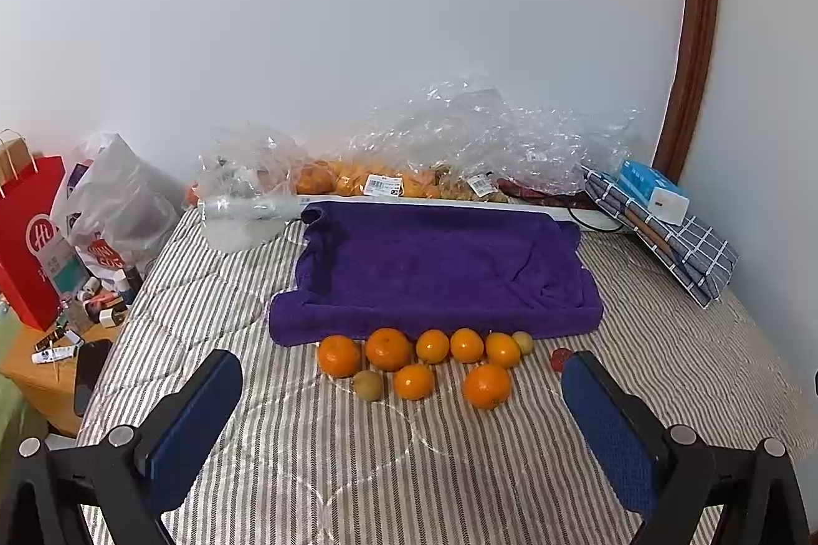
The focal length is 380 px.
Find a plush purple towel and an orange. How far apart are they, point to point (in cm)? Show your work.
Plush purple towel: pixel (407, 268), depth ≈ 47.2 cm
Orange: pixel (390, 352), depth ≈ 34.0 cm
Gap in the image plane ≈ 7.1 cm
Depth gap = 47.2 − 34.0 = 13.2 cm
Total distance = √(gap in the image plane² + depth gap²) = √(7.1² + 13.2²) = 15.0 cm
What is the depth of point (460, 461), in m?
0.276
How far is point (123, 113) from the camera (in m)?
0.558
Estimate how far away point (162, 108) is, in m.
0.572
